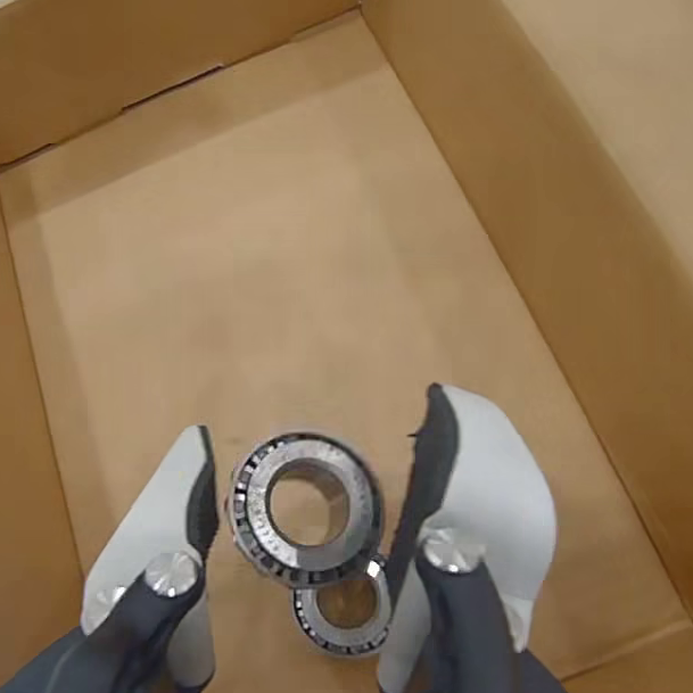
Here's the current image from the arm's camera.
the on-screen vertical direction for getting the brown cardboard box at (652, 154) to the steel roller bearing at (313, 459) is down
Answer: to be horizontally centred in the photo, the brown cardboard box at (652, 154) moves left.
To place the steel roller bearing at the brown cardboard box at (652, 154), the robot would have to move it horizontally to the right in the image.
